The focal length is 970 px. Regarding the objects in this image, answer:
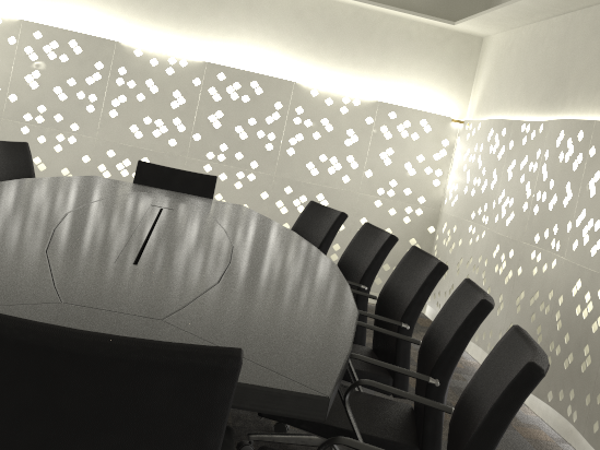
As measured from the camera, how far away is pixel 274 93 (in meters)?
6.54

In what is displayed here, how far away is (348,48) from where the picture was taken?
22.0ft

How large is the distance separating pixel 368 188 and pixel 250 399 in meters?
5.24

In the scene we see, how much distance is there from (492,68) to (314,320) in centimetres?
464

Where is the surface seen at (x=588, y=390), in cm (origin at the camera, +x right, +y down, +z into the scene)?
(117, 68, 389)

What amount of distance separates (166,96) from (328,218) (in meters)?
2.38

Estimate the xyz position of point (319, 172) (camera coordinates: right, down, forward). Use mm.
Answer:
(136, -363, 6618)

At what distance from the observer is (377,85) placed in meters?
6.75

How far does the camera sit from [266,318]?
2.04 m

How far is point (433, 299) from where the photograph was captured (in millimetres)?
6563

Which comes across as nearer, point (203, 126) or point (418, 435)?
point (418, 435)

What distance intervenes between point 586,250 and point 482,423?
269 centimetres

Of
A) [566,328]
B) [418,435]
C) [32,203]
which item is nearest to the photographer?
[418,435]

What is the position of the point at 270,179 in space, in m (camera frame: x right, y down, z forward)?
(-0.20, -0.31, 6.61)

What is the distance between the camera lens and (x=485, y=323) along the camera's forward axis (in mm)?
5357

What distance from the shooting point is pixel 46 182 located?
12.8 ft

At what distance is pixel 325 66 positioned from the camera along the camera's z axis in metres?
6.70

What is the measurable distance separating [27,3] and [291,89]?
180cm

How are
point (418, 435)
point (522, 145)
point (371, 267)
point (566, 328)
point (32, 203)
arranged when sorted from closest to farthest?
point (418, 435) → point (32, 203) → point (371, 267) → point (566, 328) → point (522, 145)

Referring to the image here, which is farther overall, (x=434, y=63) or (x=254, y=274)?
(x=434, y=63)

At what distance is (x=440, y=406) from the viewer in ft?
6.68

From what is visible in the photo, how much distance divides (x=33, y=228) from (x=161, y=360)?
1506mm

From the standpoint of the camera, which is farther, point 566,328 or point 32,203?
point 566,328
